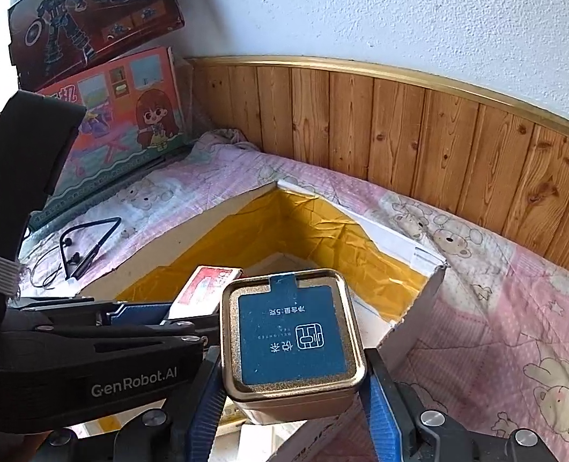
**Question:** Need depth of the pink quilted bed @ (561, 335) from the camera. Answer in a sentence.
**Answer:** The distance from the camera to the pink quilted bed @ (561, 335) is 12.1 in.

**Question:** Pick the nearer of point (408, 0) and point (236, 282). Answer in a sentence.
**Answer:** Comparing point (408, 0) with point (236, 282), the nearer to the camera is point (236, 282).

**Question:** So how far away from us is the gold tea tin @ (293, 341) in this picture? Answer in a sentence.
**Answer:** In camera coordinates, the gold tea tin @ (293, 341) has a depth of 4.2 in.

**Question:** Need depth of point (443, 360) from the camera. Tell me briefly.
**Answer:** Point (443, 360) has a depth from the camera of 12.1 in.

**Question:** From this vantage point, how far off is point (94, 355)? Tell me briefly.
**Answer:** The depth of point (94, 355) is 3.0 in.

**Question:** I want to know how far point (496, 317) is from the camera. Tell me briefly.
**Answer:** The depth of point (496, 317) is 13.6 in.

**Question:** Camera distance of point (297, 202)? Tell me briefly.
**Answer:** The scene depth at point (297, 202) is 15.1 in.

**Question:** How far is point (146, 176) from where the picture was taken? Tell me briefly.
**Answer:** Along the camera's viewing axis, point (146, 176) is 27.4 in out.

